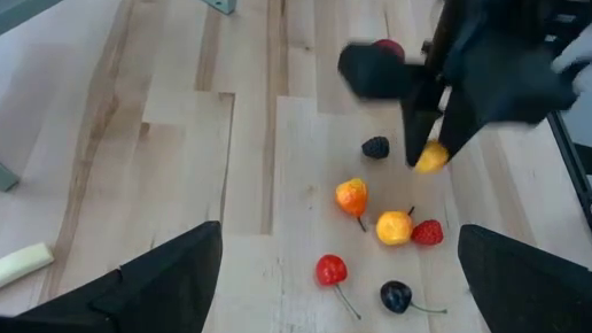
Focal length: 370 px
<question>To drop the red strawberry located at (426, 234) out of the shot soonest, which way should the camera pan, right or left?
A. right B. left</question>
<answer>B.</answer>
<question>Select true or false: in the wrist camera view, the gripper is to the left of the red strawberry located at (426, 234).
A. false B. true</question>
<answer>B.</answer>
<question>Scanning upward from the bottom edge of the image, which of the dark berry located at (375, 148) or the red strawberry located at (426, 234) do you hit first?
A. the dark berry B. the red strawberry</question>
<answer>B.</answer>
